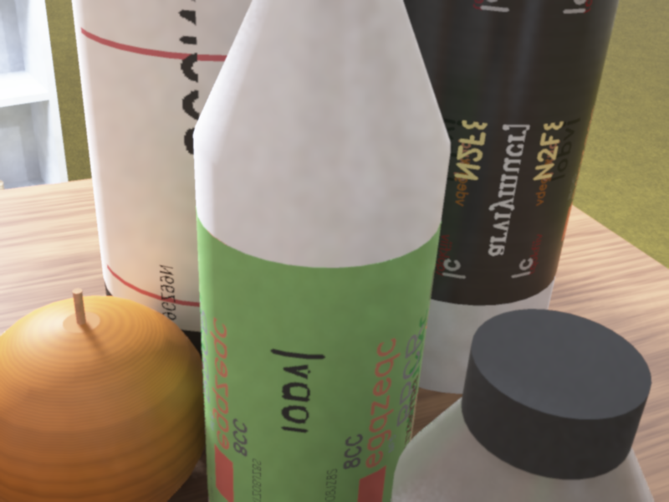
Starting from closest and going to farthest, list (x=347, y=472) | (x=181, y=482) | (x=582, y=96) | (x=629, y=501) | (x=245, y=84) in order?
1. (x=629, y=501)
2. (x=245, y=84)
3. (x=347, y=472)
4. (x=181, y=482)
5. (x=582, y=96)

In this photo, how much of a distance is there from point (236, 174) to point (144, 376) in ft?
0.248

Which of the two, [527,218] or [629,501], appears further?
[527,218]

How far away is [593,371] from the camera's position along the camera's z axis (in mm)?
130

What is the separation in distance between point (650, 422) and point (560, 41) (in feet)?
0.475

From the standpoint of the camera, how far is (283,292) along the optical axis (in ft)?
0.542

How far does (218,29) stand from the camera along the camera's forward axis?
0.665 ft

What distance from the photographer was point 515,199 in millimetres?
253

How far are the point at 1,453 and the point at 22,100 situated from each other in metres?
1.549

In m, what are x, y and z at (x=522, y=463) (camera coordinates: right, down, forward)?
(0.031, 0.035, 0.127)

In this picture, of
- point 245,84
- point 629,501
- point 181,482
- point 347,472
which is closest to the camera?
point 629,501

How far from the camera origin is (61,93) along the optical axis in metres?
2.424

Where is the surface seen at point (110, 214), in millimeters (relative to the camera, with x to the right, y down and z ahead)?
(-71, -11, 246)

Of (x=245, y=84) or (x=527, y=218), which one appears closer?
(x=245, y=84)

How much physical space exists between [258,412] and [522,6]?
13.4cm

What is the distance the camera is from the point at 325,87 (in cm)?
15.0

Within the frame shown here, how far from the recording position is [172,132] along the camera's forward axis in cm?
21.8

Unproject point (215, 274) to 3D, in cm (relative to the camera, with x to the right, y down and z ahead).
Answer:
(-2.7, 0.5, 17.5)

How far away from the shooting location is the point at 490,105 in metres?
0.236

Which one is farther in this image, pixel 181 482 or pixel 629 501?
pixel 181 482

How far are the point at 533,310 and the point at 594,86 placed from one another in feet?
0.431

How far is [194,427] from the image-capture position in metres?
0.217

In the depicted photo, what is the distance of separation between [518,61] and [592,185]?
1911mm
